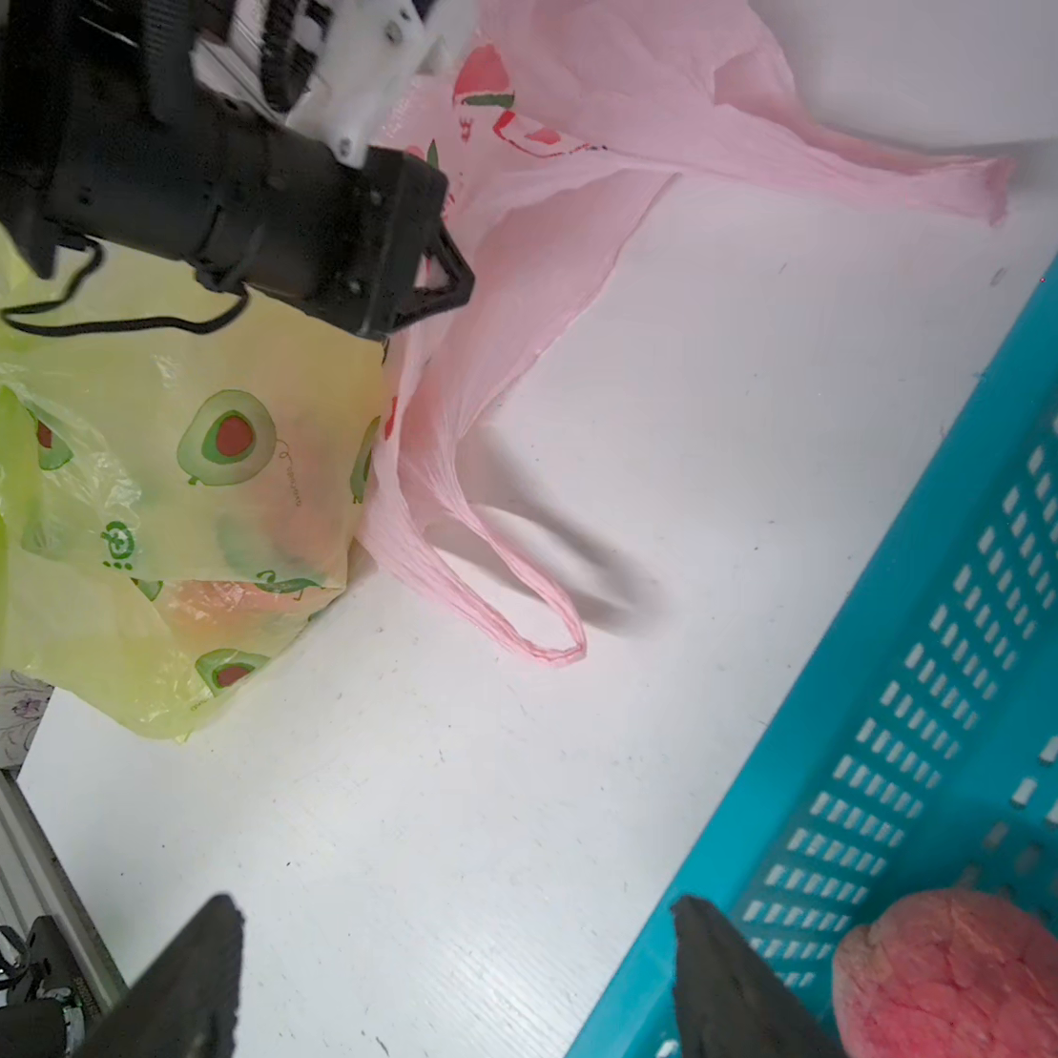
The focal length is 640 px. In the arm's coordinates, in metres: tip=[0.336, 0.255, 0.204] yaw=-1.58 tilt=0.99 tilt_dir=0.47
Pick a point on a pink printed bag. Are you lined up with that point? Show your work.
Pink printed bag: pixel (545, 169)
Spot straight below the gripper: (659, 895)
Error right in the image ≈ -0.053 m
Error up in the image ≈ 0.359 m
Image right, in the arm's axes = (cos(yaw), sin(yaw)) = (cos(-1.58), sin(-1.58)) = (-0.009, -1.000)
Image up, in the arm's axes = (-sin(yaw), cos(yaw)) = (1.000, -0.009)
Move = error right * image right + error up * image up = -0.053 * (-0.009, -1.000) + 0.359 * (1.000, -0.009) = (0.359, 0.050) m
Goal = tip + move = (0.336, 0.255) + (0.359, 0.050) = (0.695, 0.305) m
Distance to move = sqrt(0.359^2 + 0.050^2) = 0.362 m
Lined up (within 0.02 m)? 0.362 >= 0.02, so no
